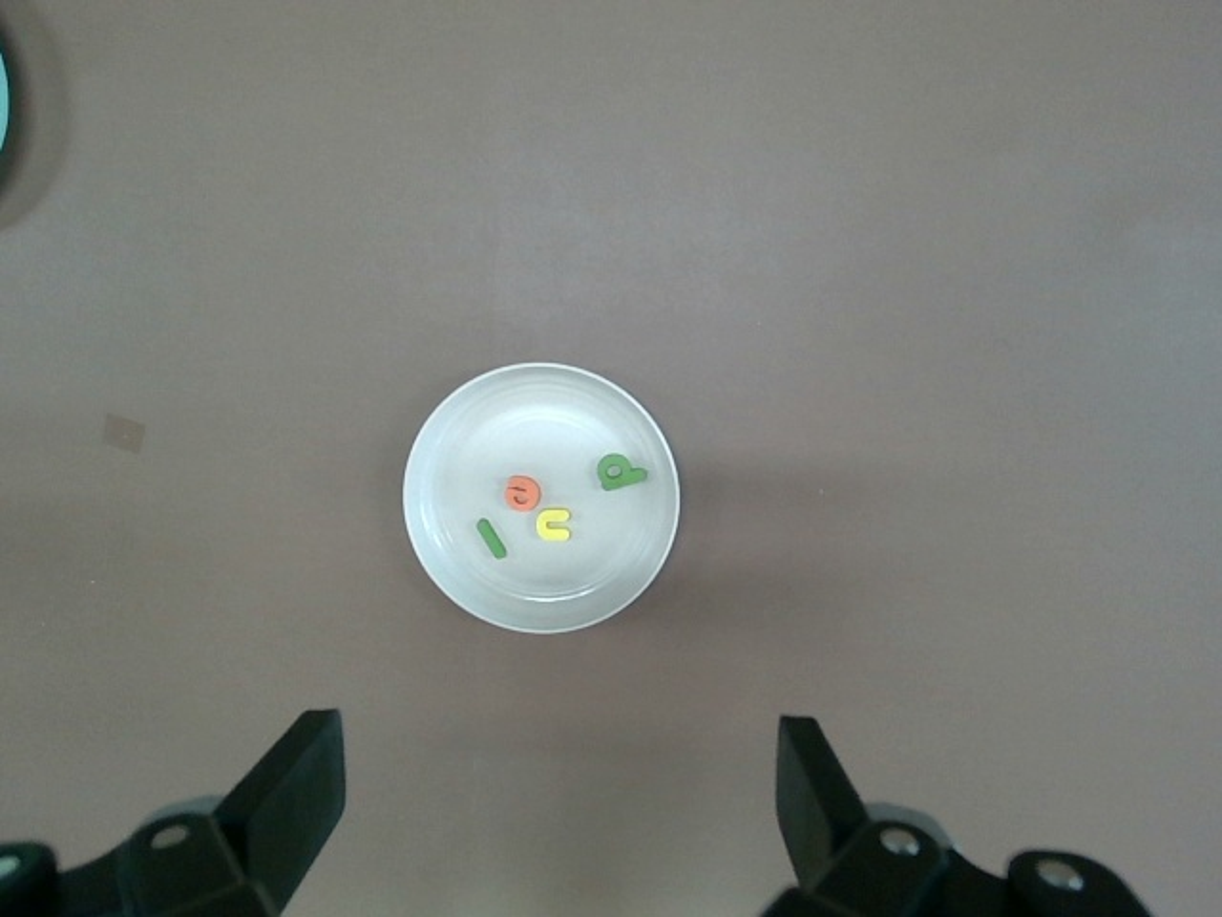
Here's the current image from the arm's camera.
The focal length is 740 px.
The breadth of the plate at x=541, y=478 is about 19.7 centimeters.
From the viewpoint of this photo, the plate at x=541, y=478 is 54.8 centimeters away.
